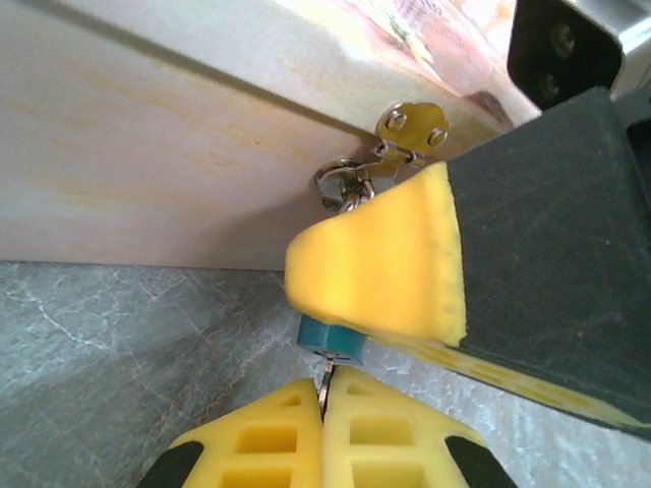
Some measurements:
Q1. For the log: distance between the pink tin at 153,132 and the hasp at 412,123? Tell me briefly.
A1. Around 5.2 centimetres.

Q2. In this picture, how far from the camera is the bench at 102,346? Tell me briefly.
A2. Looks like 9.9 centimetres.

Q3. The hasp at 412,123 vs the spot at pixel 200,57, which is nearer the lens? Tell me briefly.
A3. The spot at pixel 200,57 is closer.

Q4. Estimate the camera's range to the spot at pixel 272,44. Tell me briefly.
A4. That's 6.2 centimetres.

Q5. How far does the spot at pixel 113,63 sit from the bench at 102,346? Tell me briefly.
A5. Roughly 7.0 centimetres in a straight line.

Q6. Say which is more distant from the camera: the spot at pixel 376,58 or the spot at pixel 44,287. Tell me briefly.
A6. That would be the spot at pixel 44,287.

Q7. how far is the spot at pixel 200,57 from the padlock at 331,340 in real life
Tell me briefly.
A7. approx 5.7 centimetres

